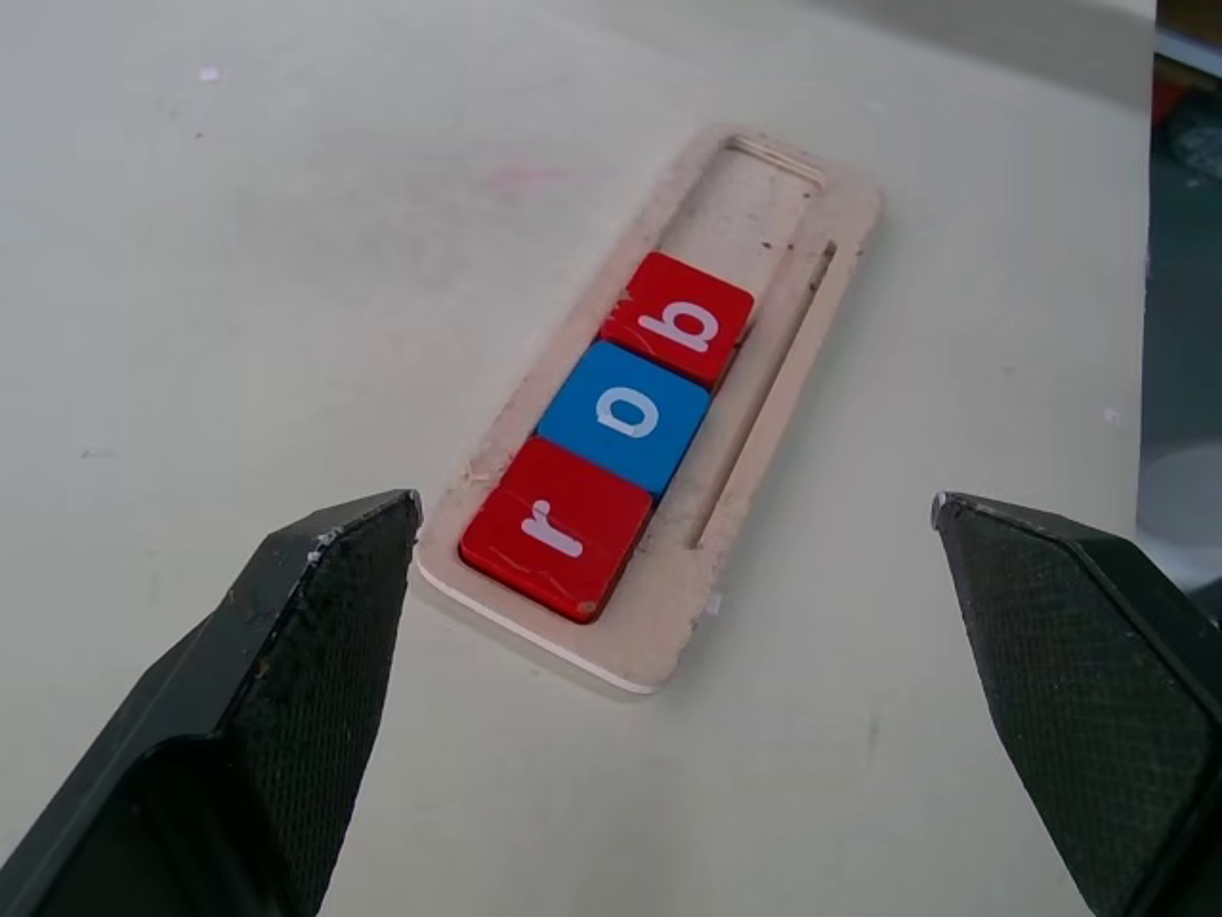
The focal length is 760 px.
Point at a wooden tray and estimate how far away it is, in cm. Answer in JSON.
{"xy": [774, 220], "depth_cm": 21.6}
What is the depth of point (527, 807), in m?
0.134
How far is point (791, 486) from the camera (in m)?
0.176
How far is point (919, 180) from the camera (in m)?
0.235
